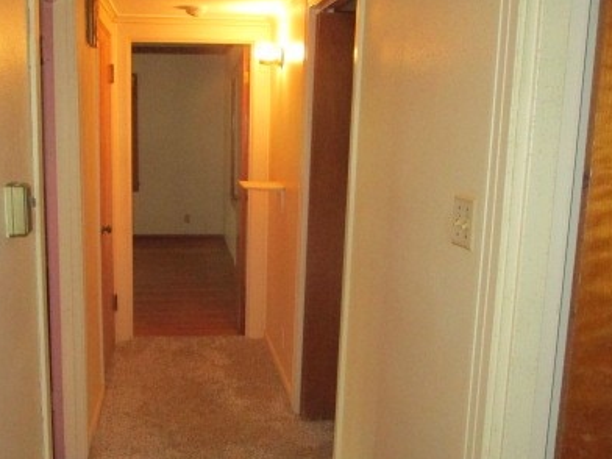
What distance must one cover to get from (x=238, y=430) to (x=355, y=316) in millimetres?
1170

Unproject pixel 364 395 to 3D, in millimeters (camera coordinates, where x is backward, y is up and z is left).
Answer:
(-2040, -560, -192)

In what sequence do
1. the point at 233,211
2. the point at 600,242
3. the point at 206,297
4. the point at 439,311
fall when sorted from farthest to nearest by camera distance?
1. the point at 233,211
2. the point at 206,297
3. the point at 439,311
4. the point at 600,242

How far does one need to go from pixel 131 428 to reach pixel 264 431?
2.16 ft

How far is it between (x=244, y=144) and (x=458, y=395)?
299cm

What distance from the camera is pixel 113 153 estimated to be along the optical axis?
371cm

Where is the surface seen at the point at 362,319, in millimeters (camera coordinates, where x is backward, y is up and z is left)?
(-2061, -305, -188)

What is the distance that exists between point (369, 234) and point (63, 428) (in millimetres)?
1581

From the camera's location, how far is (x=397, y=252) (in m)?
1.77

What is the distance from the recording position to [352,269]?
2.18 m

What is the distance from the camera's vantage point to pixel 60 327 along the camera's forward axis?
2.39 metres

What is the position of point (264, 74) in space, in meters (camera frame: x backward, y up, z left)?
(-3.99, 1.02, 0.28)

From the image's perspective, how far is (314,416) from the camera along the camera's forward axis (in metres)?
3.12

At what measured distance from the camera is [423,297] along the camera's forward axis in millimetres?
1588

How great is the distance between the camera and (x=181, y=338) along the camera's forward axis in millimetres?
4214

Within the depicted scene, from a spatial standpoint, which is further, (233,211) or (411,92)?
(233,211)

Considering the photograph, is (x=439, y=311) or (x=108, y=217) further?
(x=108, y=217)

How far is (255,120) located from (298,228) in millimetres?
1278

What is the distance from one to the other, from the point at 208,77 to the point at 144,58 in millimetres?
846

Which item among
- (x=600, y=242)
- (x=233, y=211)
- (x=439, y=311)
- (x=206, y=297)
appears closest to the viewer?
(x=600, y=242)

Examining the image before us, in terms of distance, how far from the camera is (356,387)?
2130 mm

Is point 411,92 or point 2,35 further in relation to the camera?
point 411,92

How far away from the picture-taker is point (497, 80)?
4.05 ft
